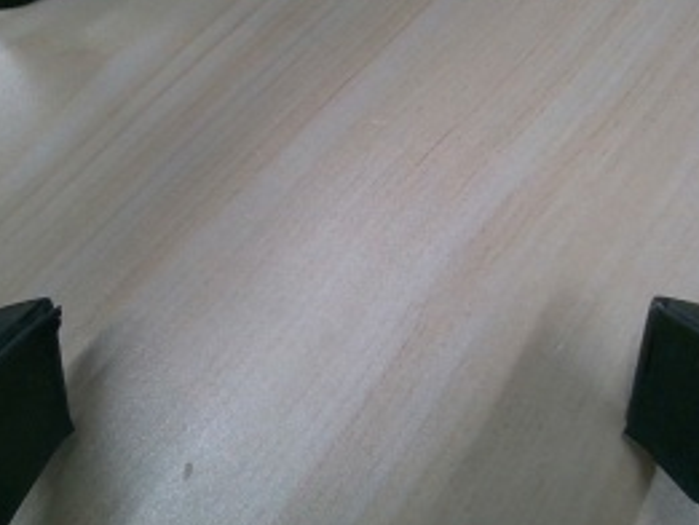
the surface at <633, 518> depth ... 9.4 centimetres.
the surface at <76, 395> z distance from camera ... 9.5 centimetres.
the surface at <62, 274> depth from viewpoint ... 10.5 centimetres.
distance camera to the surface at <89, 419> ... 9.3 centimetres.
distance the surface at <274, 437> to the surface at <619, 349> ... 6.3 centimetres.
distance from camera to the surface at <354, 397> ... 9.9 centimetres.
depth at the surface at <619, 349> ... 10.8 centimetres.
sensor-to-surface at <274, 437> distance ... 9.5 centimetres.
